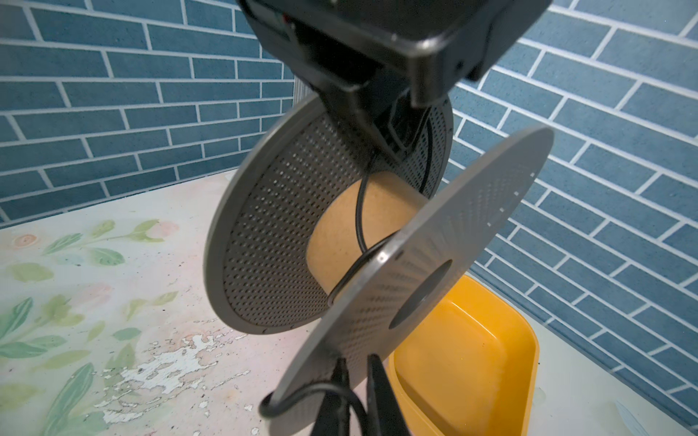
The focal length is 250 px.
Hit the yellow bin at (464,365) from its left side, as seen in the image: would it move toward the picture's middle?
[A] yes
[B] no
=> B
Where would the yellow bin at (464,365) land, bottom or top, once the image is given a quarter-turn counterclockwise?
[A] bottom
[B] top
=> B
